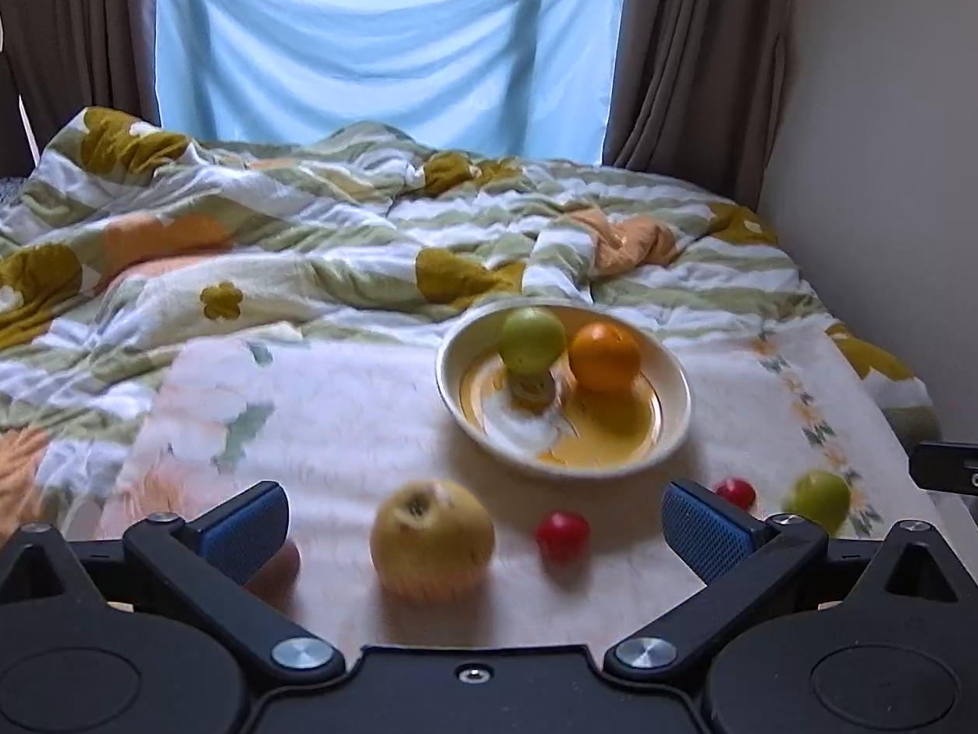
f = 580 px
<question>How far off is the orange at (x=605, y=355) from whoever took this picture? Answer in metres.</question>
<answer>0.43</answer>
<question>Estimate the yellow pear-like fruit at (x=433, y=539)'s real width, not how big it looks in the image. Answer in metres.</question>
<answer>0.07</answer>
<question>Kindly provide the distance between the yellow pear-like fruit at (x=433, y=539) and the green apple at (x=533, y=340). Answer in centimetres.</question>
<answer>20</answer>
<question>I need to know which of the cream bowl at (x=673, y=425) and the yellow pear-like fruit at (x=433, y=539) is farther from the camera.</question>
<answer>cream bowl</answer>
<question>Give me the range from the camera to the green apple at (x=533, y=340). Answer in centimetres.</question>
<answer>44</answer>
